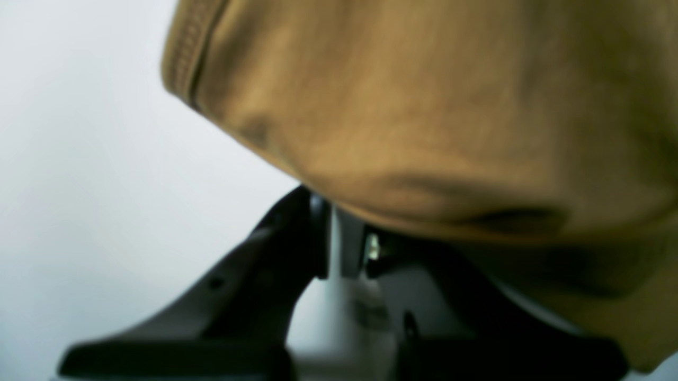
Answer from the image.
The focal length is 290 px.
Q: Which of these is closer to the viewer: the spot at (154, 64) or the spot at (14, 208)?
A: The spot at (154, 64).
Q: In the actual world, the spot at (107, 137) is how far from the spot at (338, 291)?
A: 11.4 cm.
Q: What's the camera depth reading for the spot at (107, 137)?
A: 11.8 cm.
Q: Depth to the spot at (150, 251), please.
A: 12.4 cm.
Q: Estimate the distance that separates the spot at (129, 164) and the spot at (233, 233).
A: 5.3 cm.
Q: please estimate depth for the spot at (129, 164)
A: 11.9 cm.
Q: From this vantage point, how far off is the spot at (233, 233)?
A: 11.7 cm.
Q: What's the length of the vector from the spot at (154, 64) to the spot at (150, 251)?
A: 7.7 cm.
